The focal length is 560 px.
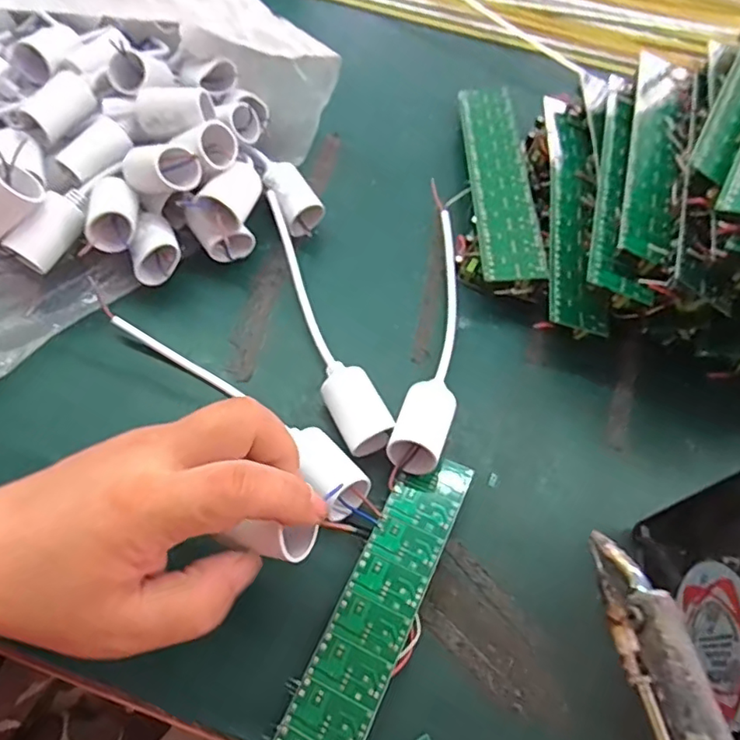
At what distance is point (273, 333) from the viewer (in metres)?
0.353

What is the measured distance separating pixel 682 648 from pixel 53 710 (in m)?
0.406

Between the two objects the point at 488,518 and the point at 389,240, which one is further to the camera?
the point at 389,240

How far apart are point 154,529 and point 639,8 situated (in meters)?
0.632

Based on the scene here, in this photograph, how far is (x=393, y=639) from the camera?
25.8cm

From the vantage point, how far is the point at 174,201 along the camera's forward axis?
1.256 feet

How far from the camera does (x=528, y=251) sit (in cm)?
35.4

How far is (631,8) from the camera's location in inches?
21.36

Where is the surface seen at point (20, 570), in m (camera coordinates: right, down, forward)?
(-0.121, 0.069, 0.194)

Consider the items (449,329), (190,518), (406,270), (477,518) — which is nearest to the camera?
(190,518)

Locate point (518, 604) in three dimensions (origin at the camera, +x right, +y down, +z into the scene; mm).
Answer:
(75, 119, 285)

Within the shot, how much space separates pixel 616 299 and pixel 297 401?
0.629 feet

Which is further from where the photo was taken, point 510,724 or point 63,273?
point 63,273

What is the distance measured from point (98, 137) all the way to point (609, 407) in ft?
1.191

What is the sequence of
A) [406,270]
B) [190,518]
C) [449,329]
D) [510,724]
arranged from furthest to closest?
[406,270] > [449,329] > [510,724] > [190,518]

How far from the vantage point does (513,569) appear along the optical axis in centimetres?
29.4

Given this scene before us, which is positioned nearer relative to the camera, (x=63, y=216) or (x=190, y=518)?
(x=190, y=518)

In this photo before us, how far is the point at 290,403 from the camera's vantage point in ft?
1.080

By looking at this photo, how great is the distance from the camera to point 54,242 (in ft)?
1.102

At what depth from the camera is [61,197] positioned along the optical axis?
33.5 cm

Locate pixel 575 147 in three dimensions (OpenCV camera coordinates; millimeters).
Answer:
(148, -160, 403)

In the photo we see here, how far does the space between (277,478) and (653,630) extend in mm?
126

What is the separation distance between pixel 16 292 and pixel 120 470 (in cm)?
21.7
